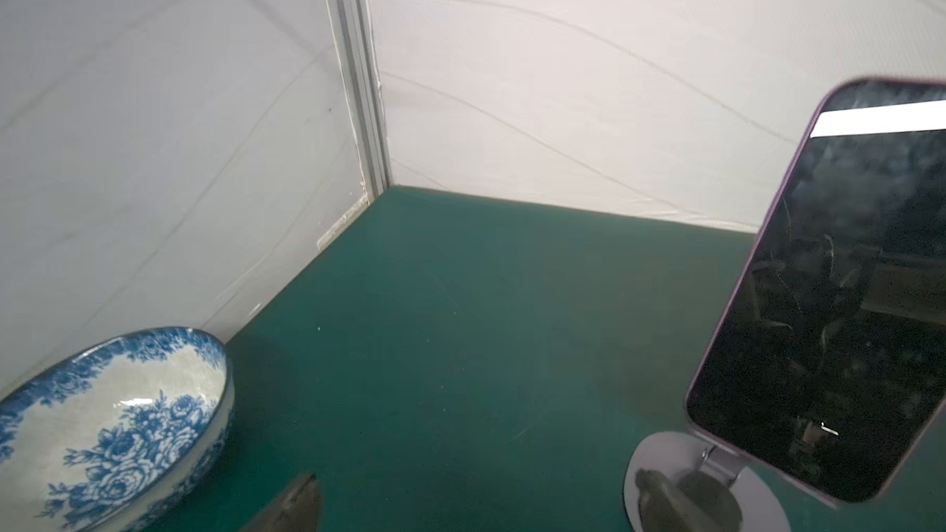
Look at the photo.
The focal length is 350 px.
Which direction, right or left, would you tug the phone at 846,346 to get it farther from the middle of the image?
Right

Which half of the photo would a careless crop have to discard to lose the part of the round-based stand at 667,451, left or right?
Right

